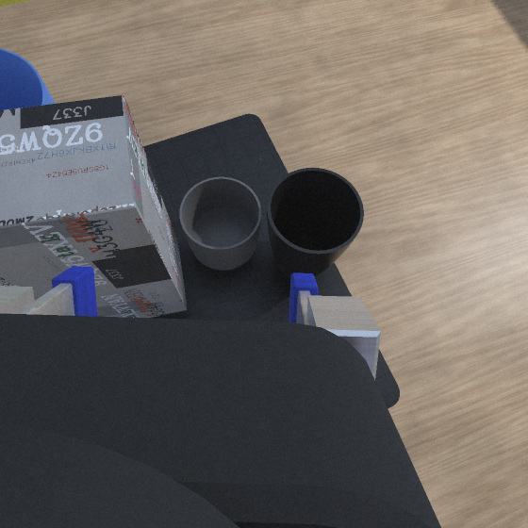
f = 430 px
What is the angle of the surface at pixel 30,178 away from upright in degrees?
90
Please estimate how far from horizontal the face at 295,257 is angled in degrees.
86
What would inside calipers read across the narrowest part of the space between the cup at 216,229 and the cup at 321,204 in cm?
0.8
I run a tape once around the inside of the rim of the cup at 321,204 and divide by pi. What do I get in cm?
6.9
